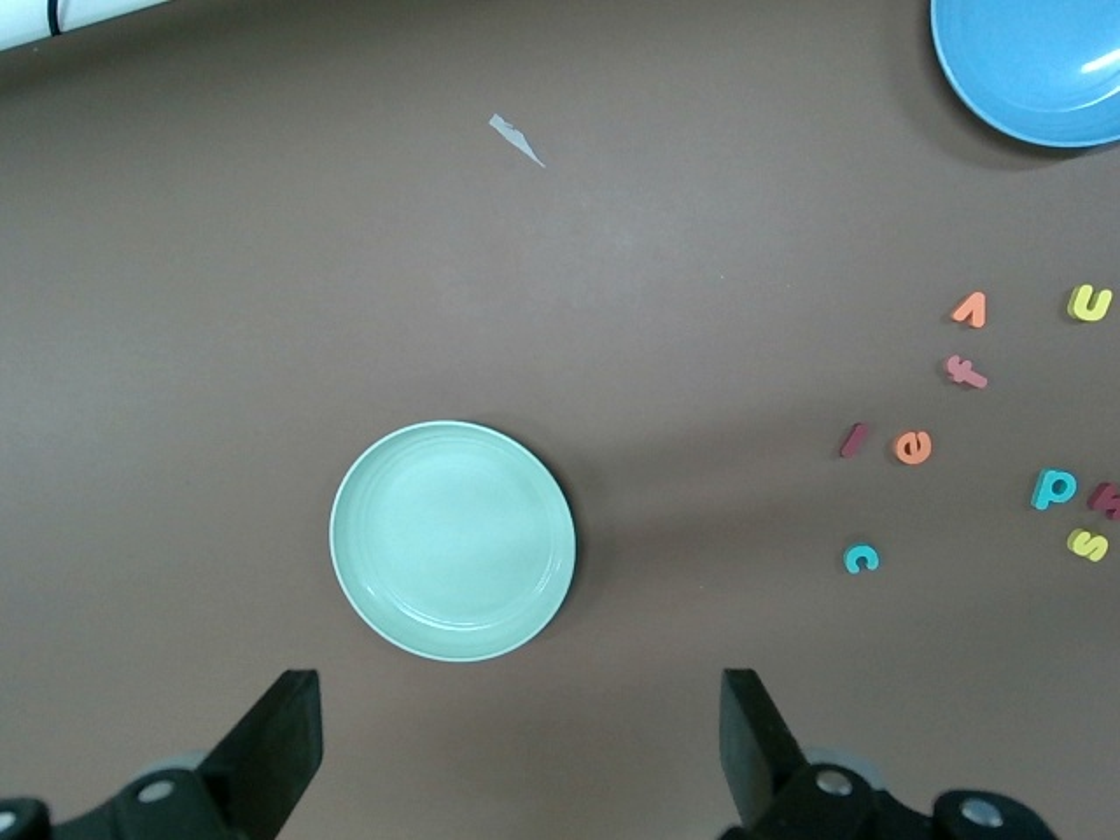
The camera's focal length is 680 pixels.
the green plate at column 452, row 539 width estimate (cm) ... 19.9
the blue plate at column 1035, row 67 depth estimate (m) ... 0.467
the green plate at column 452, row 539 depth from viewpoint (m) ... 0.554
